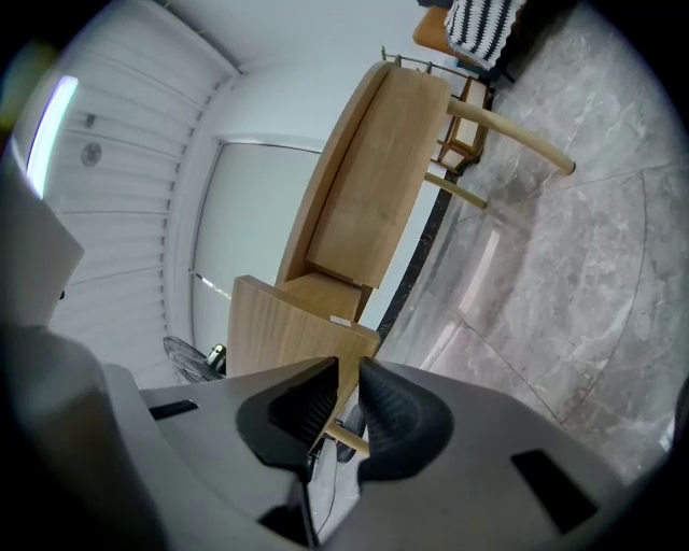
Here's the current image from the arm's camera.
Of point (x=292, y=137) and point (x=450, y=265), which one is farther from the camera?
point (x=292, y=137)

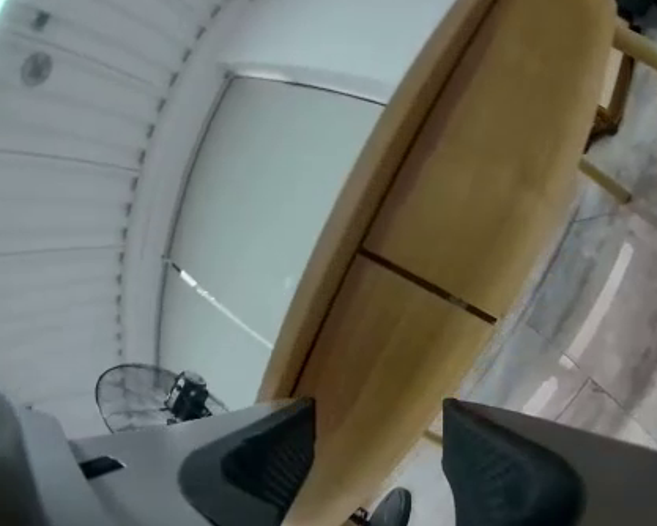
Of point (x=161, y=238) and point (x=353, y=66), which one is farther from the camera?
point (x=161, y=238)

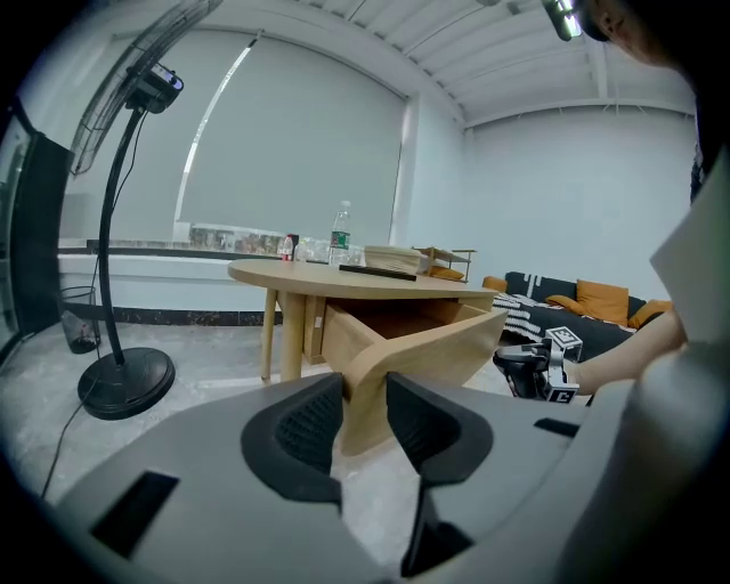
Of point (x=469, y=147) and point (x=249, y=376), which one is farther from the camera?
point (x=469, y=147)

